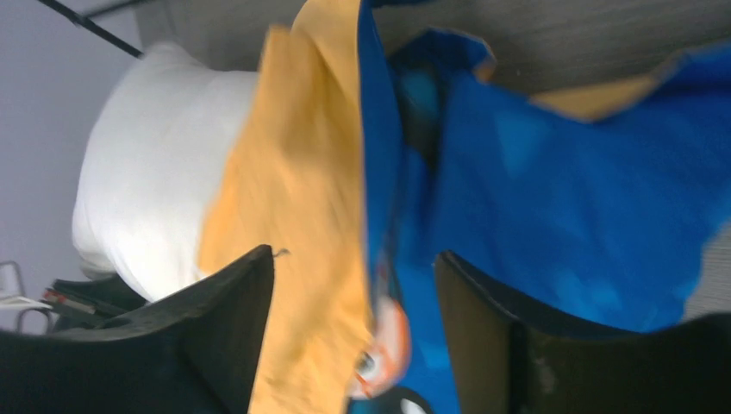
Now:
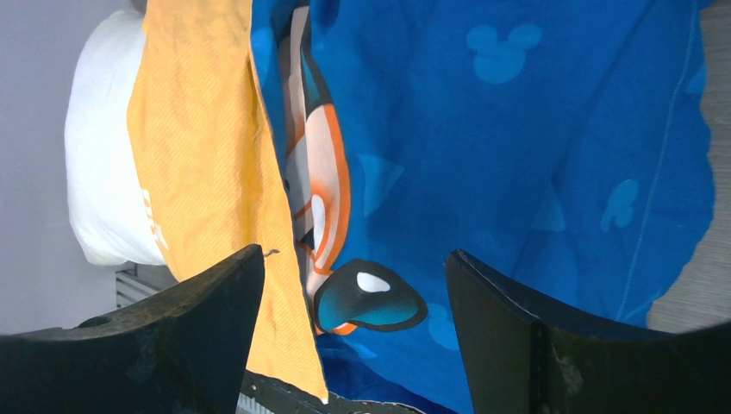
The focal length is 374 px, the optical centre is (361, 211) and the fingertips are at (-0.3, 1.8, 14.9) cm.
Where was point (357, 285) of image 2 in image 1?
[399, 407]
